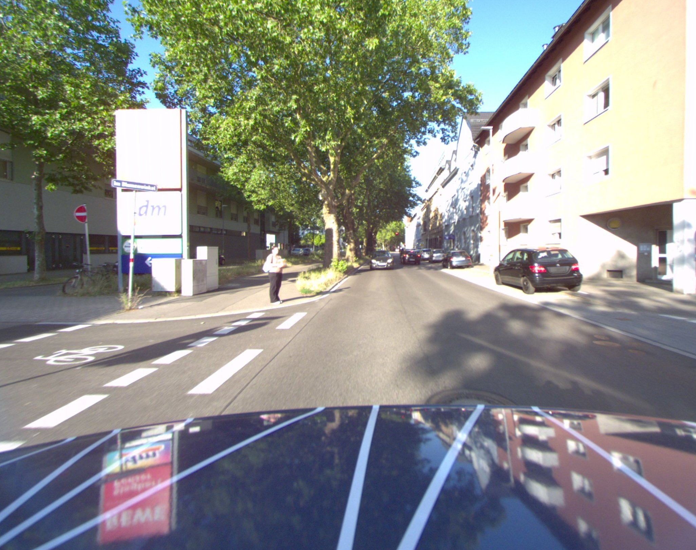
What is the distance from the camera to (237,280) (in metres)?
15.1

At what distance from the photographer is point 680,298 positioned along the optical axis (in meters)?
8.63

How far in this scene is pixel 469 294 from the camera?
36.3 ft

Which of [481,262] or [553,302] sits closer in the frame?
[553,302]

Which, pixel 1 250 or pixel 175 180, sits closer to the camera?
pixel 175 180

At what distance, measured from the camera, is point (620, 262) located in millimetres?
12291

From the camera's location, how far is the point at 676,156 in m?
8.36

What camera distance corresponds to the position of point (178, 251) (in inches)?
423

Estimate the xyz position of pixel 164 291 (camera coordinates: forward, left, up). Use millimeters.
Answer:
(10238, 5597, -460)

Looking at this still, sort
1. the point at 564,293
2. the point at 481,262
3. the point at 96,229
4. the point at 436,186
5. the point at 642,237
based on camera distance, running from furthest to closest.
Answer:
the point at 436,186 → the point at 481,262 → the point at 96,229 → the point at 642,237 → the point at 564,293

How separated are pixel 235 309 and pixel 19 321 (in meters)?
4.54

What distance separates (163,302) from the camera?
388 inches

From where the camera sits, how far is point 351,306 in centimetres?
914

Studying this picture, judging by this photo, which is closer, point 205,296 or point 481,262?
point 205,296

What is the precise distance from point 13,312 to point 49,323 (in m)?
2.60

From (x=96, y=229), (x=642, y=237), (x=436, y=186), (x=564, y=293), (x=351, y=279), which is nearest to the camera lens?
(x=564, y=293)

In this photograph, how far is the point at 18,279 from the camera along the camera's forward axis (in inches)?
691

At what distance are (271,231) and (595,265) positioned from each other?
51.5 meters

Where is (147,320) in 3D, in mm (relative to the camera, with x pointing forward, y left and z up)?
(7944, 4689, -1031)

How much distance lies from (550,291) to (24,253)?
27.1 metres

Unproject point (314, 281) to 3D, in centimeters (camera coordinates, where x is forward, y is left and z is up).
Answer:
(1445, 145, -24)

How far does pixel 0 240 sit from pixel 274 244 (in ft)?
134

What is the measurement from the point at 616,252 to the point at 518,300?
22.0 ft
